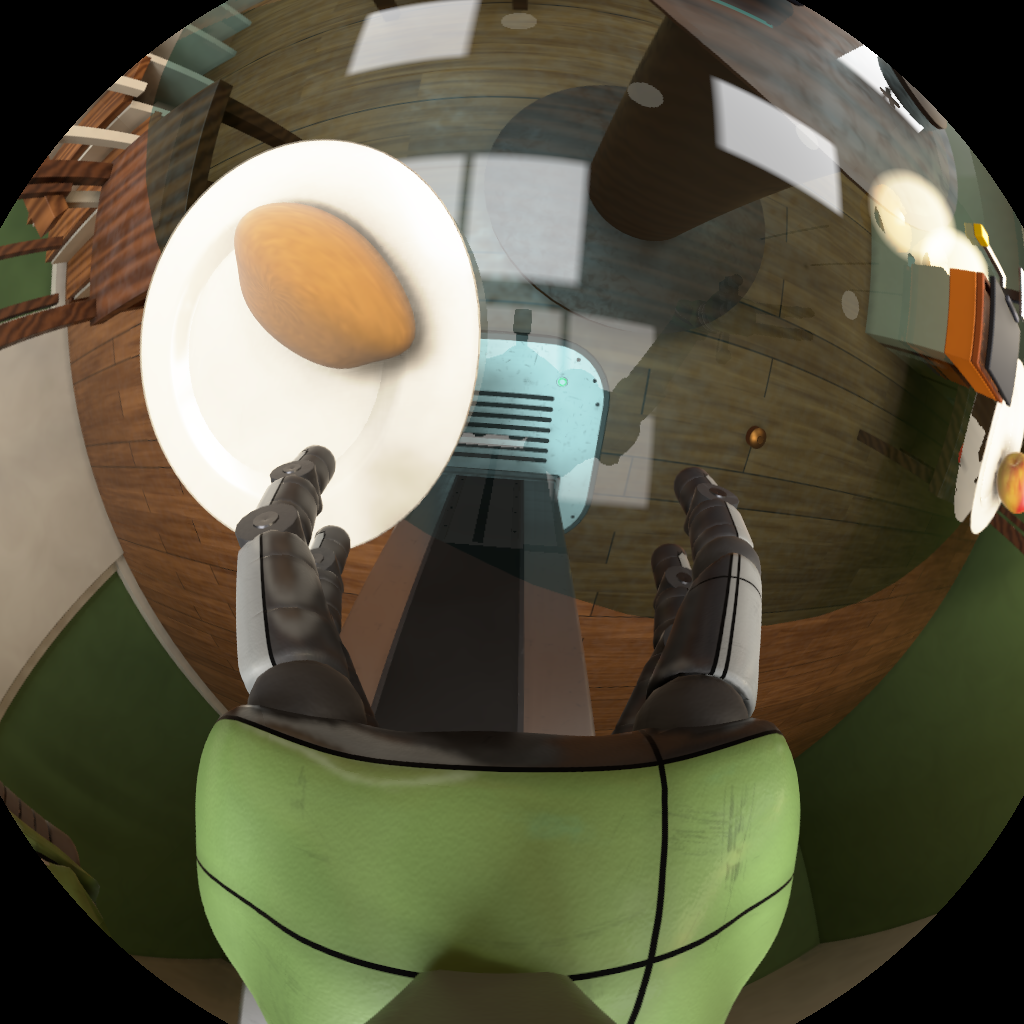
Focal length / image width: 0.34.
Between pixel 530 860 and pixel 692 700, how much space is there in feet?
0.10

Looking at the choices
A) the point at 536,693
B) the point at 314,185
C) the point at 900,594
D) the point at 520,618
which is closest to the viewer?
the point at 314,185

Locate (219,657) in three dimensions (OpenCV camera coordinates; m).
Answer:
(-2.052, 1.021, 1.724)

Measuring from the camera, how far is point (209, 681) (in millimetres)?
1991

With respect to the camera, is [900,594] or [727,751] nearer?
[727,751]

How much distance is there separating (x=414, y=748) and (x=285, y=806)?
1.6cm

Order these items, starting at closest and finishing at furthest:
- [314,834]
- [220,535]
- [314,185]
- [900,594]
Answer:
[314,834]
[314,185]
[220,535]
[900,594]

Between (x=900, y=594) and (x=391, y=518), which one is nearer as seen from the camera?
(x=391, y=518)

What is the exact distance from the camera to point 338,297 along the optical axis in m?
0.11

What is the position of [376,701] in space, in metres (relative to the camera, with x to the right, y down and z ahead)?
(-0.126, 0.177, 0.279)

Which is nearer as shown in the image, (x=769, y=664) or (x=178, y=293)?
(x=178, y=293)

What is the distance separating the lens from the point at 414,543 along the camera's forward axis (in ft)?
1.67

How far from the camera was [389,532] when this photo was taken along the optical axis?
3.711 feet

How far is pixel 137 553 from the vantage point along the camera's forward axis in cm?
130.1

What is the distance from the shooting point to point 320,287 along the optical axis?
0.10 metres

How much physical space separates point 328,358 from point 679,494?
0.522 ft

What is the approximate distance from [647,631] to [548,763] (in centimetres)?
150.9

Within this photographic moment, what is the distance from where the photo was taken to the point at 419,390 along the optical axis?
161mm

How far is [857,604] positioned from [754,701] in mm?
2451

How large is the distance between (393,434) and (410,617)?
269 mm

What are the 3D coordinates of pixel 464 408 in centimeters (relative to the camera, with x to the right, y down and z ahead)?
(-2.3, -5.0, 16.3)

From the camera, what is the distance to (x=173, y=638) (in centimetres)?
172.8

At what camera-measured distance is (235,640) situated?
61.94 inches
